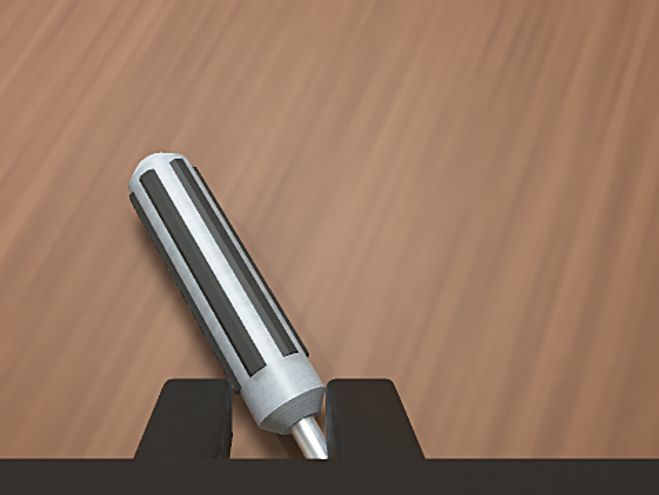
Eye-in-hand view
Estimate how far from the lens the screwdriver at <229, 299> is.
13.7 cm
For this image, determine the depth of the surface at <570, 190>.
16.2 cm
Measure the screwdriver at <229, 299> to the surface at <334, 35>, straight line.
7.3 cm
